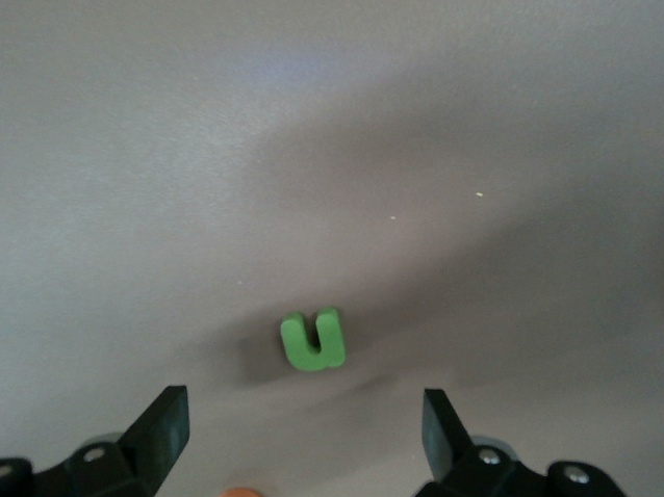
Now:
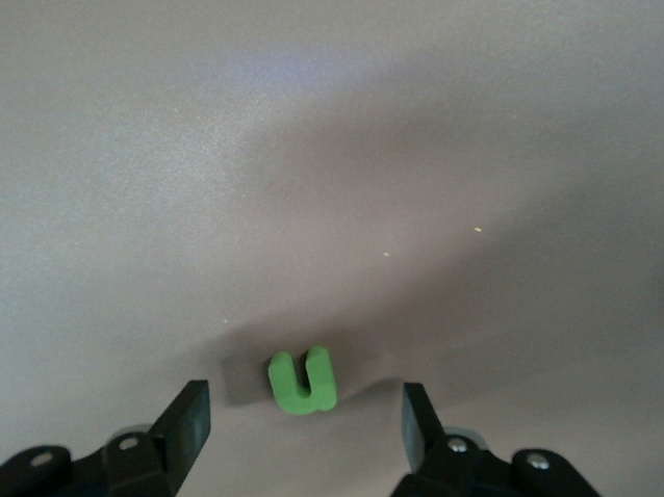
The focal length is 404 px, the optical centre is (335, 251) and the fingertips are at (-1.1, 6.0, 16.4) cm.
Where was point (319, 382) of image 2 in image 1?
[328, 339]
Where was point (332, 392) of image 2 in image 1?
[341, 349]
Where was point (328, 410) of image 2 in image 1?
[337, 367]
